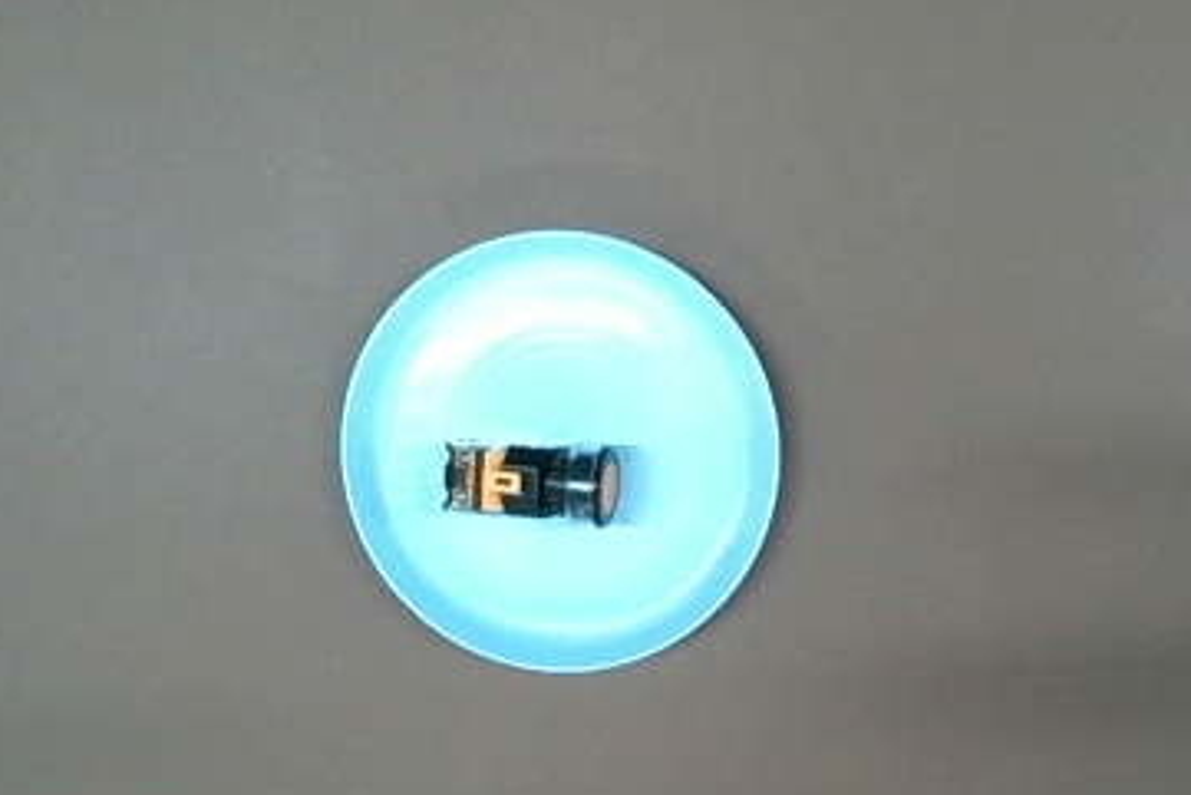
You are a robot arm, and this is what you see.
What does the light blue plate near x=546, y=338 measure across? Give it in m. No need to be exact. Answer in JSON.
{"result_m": 0.18}
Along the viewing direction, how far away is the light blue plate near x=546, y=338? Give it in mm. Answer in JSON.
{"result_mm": 541}
